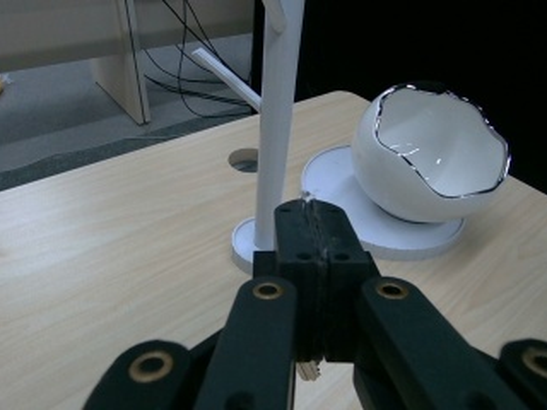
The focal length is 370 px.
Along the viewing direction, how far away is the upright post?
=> Around 21.5 centimeters.
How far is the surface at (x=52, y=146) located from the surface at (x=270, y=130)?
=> ~147.3 centimeters
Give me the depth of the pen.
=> I can't tell, because I don't see any pen.
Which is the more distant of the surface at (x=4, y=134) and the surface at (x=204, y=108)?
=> Probably the surface at (x=204, y=108).
